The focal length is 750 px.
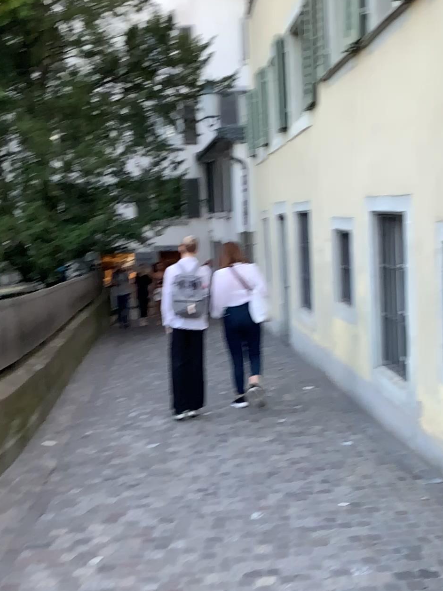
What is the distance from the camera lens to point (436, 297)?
15.6 feet

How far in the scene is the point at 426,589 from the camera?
3.21m

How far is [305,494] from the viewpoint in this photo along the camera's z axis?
15.2 ft

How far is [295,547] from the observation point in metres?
3.82

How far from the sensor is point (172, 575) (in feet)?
11.9

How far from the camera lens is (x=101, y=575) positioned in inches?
145

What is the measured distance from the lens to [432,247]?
473cm

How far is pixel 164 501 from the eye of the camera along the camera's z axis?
474 cm
